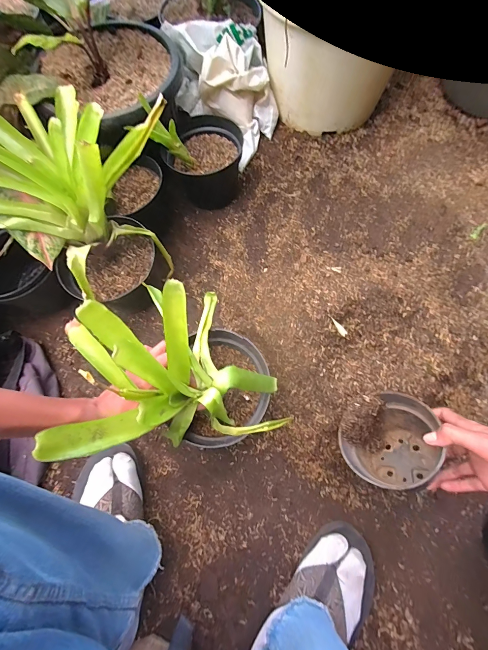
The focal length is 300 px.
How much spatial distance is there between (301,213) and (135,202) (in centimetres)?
37.1

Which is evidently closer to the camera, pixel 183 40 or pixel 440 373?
pixel 440 373

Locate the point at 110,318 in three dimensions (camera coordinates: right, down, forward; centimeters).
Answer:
(-13.3, -0.6, 29.5)

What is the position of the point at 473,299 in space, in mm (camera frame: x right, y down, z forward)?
(474, -53, 609)

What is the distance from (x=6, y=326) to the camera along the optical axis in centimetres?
59.1

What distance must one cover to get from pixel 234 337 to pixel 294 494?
0.298 m

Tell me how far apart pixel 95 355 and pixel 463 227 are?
0.784 metres

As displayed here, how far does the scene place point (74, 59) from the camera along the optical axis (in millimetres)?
600

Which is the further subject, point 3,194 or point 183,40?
point 183,40

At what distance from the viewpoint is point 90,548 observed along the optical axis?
329 mm

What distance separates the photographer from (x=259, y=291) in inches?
24.18

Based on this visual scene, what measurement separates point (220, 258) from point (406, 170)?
518 mm

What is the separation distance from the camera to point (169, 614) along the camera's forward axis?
0.459 meters

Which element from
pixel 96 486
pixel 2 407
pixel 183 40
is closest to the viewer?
pixel 2 407

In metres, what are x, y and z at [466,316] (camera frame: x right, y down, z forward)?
(0.426, -0.016, 0.567)

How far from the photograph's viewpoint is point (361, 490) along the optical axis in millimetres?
513

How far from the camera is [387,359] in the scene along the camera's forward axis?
1.671 ft

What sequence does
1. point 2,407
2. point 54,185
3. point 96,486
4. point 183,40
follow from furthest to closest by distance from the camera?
point 183,40
point 96,486
point 54,185
point 2,407

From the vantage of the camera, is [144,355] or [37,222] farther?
[37,222]

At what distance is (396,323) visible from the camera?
50.5 cm

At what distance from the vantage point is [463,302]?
609 mm

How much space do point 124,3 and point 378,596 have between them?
141.7 centimetres

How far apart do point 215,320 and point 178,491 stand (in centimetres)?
32.5
